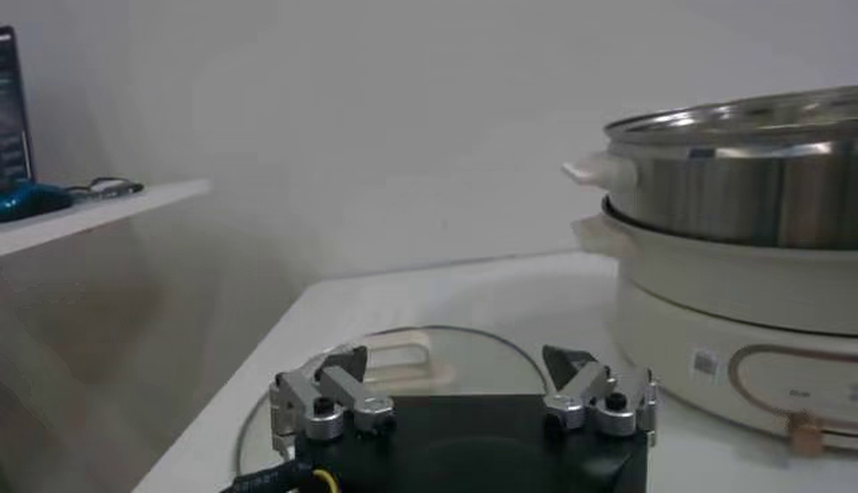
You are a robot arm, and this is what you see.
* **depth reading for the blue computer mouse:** 455 mm
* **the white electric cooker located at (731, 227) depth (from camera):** 277 mm
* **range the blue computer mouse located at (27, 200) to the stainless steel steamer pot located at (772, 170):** 652 mm
